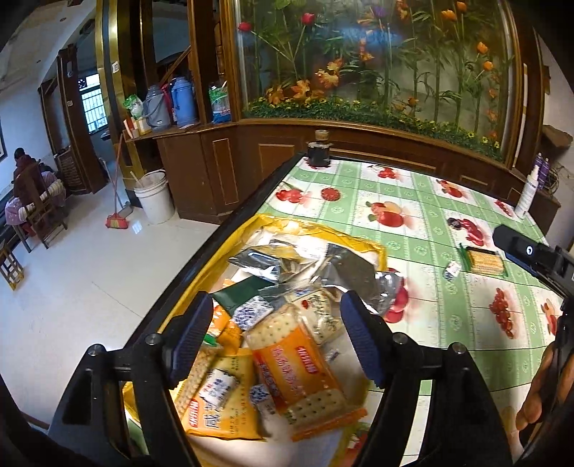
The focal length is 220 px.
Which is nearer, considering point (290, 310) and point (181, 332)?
point (181, 332)

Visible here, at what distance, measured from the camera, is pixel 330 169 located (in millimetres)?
524

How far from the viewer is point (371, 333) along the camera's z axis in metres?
0.076

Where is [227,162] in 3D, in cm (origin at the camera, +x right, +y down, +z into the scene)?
(-31.6, -47.9, 137.3)

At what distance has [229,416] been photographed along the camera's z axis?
135 millimetres

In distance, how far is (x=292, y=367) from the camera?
0.499 ft

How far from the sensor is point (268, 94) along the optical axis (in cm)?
113.3

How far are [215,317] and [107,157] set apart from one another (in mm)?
4164

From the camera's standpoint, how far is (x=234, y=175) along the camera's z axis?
145.6 centimetres

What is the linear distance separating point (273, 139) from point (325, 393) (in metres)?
1.299

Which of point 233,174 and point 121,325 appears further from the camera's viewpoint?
point 233,174

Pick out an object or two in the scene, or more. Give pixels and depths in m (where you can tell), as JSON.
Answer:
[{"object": "green-edged cracker pack", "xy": [484, 260]}, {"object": "small white sachet", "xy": [453, 268], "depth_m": 0.239}, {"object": "shallow yellow tray", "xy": [373, 248], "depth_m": 0.260}]

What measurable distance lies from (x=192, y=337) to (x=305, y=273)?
18.0 cm

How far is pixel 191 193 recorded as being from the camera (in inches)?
59.52

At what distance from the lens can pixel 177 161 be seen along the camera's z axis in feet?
4.488

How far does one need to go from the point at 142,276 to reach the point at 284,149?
1225 millimetres

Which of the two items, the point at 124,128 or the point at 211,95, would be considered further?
the point at 124,128

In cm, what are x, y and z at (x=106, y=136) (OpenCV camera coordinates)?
(-311.9, -181.7, 285.7)
